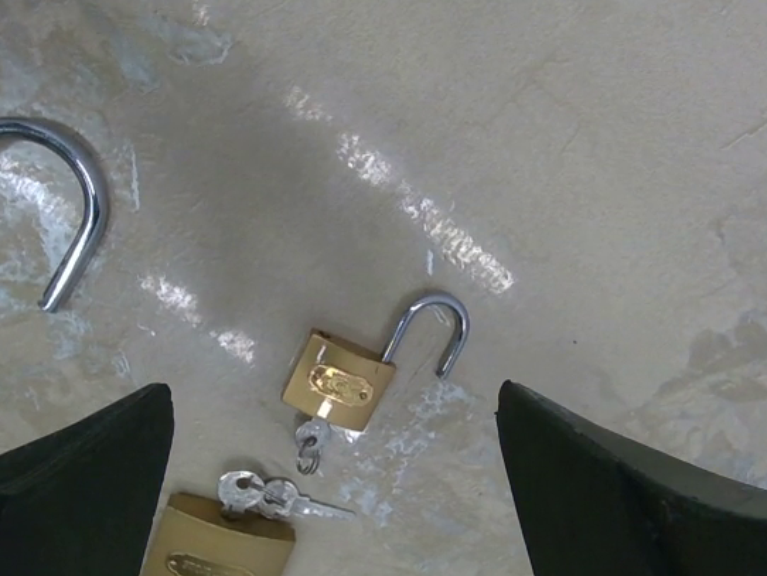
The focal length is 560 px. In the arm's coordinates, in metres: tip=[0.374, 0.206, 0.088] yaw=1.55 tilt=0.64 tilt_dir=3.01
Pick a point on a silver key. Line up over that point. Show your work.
Silver key: at (282, 500)
Spot straight below the gripper: (321, 333)
Offset right in the image ≈ -0.017 m
Offset up in the image ≈ -0.077 m
Image right, in the arm's axes = (cos(yaw), sin(yaw)) = (cos(1.55), sin(1.55)) = (0.021, 1.000)
Image up, in the arm's axes = (-sin(yaw), cos(yaw)) = (-1.000, 0.021)
Move = offset right · image right + offset up · image up = -0.017 · (0.021, 1.000) + (-0.077) · (-1.000, 0.021) = (0.077, -0.019) m
New position = tip + move = (0.374, 0.206) + (0.077, -0.019) = (0.451, 0.187) m
Distance to move = √(0.077² + (-0.019)²) = 0.079 m
Lined up to begin with (within 0.02 m)? 0.079 ≥ 0.02, so no
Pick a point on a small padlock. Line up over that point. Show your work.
Small padlock: at (338, 382)
Spot straight below the gripper: (321, 333)
Offset right in the image ≈ 0.006 m
Offset up in the image ≈ -0.019 m
Image right, in the arm's axes = (cos(yaw), sin(yaw)) = (cos(1.55), sin(1.55)) = (0.021, 1.000)
Image up, in the arm's axes = (-sin(yaw), cos(yaw)) = (-1.000, 0.021)
Move = offset right · image right + offset up · image up = 0.006 · (0.021, 1.000) + (-0.019) · (-1.000, 0.021) = (0.019, 0.006) m
New position = tip + move = (0.374, 0.206) + (0.019, 0.006) = (0.393, 0.212) m
Distance to move = √(0.019² + 0.006²) = 0.01992 m
Lined up to begin with (within 0.02 m)? 0.01992 < 0.02, so yes
